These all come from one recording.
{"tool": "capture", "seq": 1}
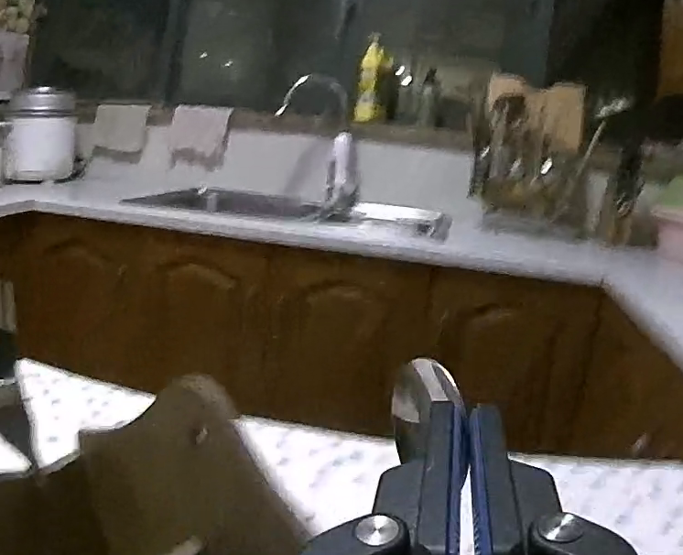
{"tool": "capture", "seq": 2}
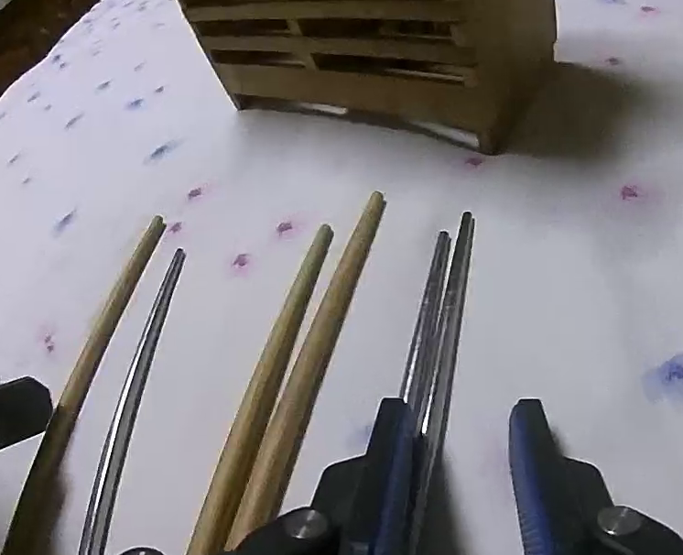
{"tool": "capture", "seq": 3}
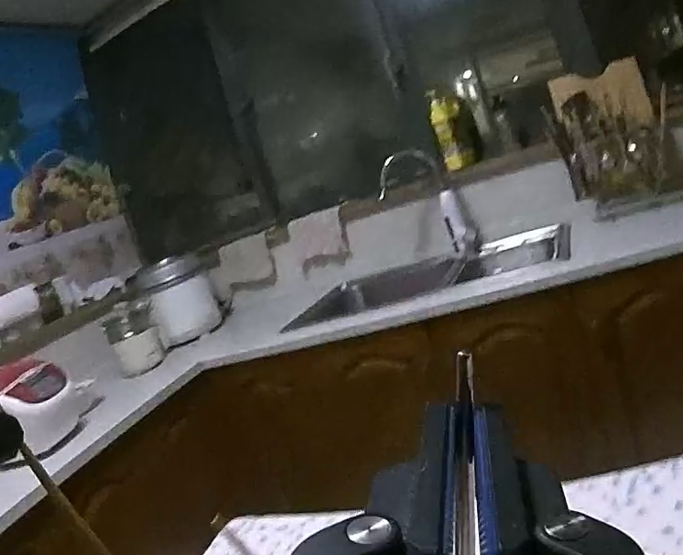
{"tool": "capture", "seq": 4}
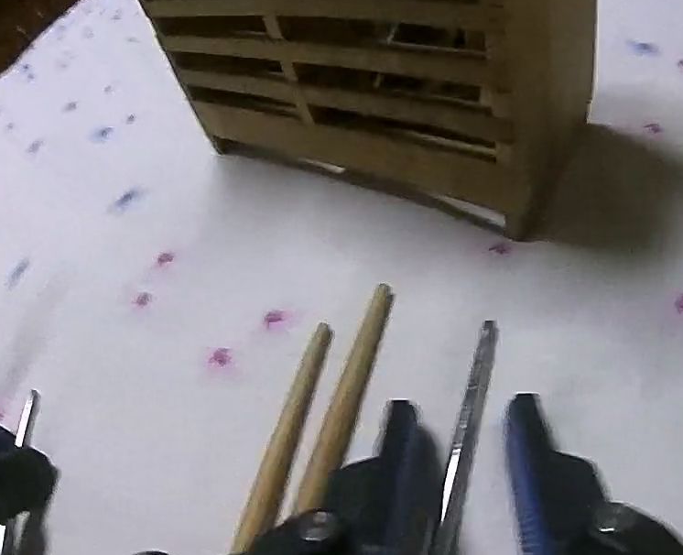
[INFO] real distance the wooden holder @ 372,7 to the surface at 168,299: 0.11 m.
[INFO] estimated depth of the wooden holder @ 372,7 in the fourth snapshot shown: 0.13 m.
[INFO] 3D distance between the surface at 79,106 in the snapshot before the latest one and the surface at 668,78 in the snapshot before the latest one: 2.38 m.
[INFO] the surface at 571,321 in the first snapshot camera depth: 1.12 m.
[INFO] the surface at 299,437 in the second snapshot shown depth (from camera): 0.14 m.
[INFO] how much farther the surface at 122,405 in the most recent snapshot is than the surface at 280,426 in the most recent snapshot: 0.02 m.
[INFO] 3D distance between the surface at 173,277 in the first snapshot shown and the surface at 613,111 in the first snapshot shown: 1.42 m.
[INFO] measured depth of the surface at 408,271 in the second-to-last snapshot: 1.78 m.
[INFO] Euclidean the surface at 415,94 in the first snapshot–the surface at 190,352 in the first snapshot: 1.01 m.
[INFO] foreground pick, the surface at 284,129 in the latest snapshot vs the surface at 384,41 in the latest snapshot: The surface at 384,41 in the latest snapshot.
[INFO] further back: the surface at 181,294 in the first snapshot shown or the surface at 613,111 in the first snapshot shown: The surface at 613,111 in the first snapshot shown.
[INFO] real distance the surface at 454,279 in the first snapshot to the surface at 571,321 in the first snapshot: 0.27 m.
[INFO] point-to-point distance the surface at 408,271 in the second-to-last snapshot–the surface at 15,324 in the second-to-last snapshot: 1.33 m.
